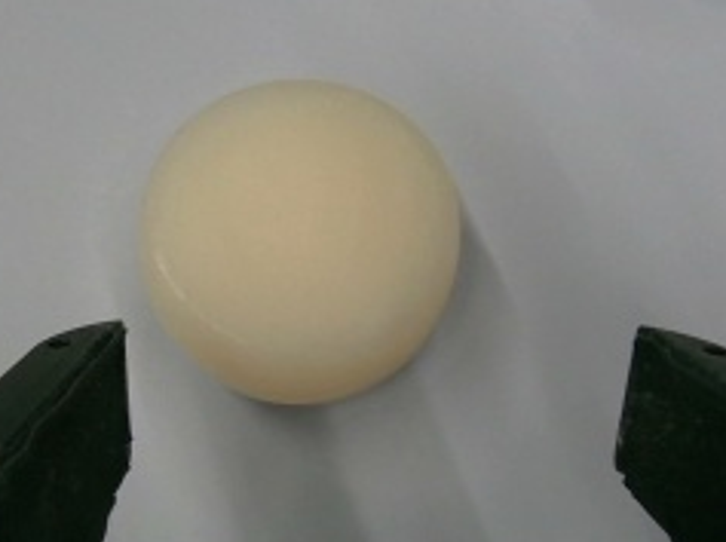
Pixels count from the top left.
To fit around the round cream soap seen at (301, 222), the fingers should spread 6.4 centimeters.
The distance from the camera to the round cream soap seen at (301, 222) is 13.0 centimeters.
